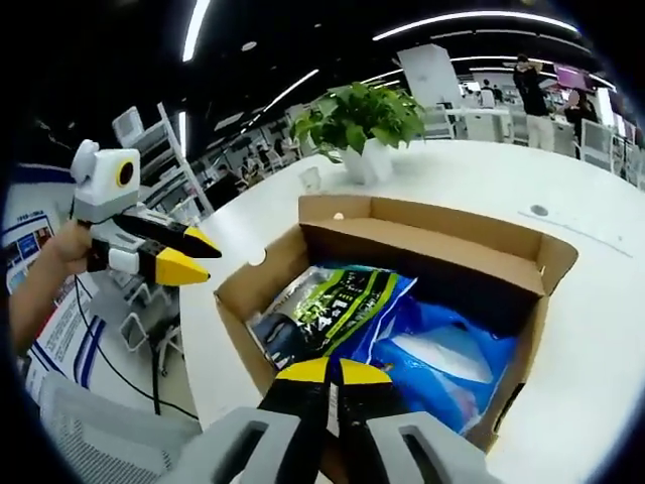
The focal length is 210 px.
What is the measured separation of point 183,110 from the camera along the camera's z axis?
2.385m

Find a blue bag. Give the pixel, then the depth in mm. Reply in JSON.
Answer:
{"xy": [443, 353], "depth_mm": 122}

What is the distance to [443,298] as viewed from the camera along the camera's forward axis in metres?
0.157

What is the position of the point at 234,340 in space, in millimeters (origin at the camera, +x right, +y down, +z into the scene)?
(-86, 72, 165)

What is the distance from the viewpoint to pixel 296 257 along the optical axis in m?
0.299

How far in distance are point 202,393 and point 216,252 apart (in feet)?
0.688

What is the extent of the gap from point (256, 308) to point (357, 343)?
180 mm

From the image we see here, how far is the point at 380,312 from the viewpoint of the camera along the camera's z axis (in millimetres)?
153

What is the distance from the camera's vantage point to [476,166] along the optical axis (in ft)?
1.506

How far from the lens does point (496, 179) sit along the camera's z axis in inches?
14.65

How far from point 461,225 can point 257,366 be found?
0.296 metres

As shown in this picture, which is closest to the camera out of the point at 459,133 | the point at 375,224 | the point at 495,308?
the point at 495,308

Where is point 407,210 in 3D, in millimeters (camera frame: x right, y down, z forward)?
(122, -78, 320)

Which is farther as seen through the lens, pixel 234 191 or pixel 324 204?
pixel 234 191

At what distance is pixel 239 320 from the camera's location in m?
0.255

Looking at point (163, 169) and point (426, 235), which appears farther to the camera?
point (163, 169)

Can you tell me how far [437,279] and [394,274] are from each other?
0.037 m

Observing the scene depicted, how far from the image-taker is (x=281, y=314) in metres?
0.225
